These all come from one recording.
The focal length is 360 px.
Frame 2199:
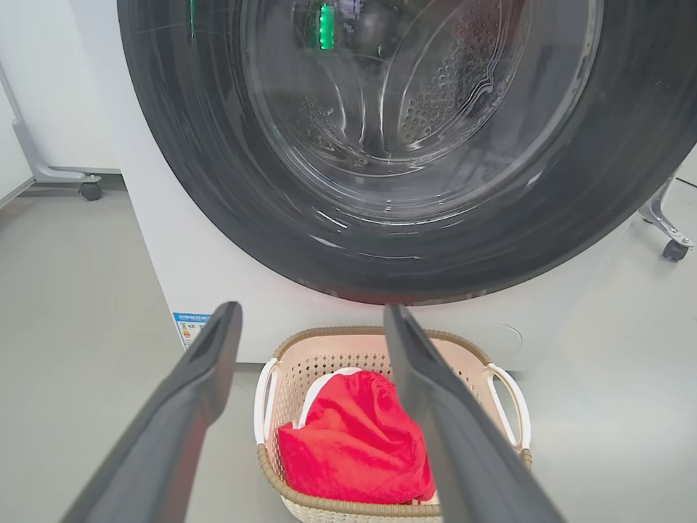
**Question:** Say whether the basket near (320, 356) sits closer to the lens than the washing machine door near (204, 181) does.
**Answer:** no

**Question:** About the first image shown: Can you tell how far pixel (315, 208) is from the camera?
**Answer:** Looks like 39.2 centimetres.

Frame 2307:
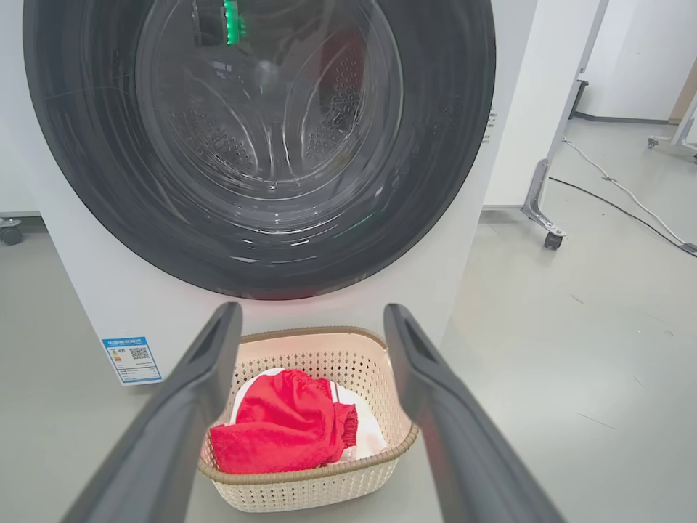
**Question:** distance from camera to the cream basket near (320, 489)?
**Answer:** 39.8 centimetres.

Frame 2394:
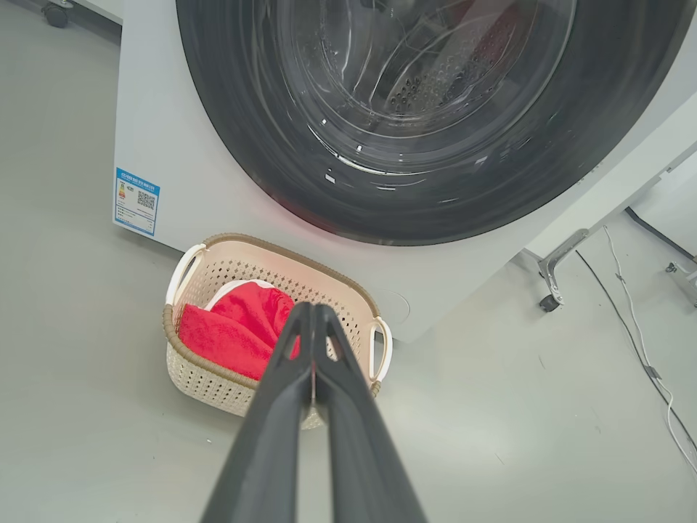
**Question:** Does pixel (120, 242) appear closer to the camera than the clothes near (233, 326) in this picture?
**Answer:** no

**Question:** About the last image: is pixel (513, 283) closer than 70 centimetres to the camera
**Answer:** no

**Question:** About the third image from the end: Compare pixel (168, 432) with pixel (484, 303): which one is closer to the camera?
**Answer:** Pixel (168, 432) is closer to the camera.

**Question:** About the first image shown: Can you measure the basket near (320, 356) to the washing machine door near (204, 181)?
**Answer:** 27.9 centimetres

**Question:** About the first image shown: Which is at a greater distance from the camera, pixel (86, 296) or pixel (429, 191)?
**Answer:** Pixel (86, 296) is more distant.

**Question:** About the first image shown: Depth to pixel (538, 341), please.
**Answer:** 55.0 centimetres from the camera.

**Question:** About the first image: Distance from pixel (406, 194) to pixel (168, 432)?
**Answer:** I get 39.3 centimetres.

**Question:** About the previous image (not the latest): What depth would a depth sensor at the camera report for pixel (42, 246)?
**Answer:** It's 98.3 centimetres away.

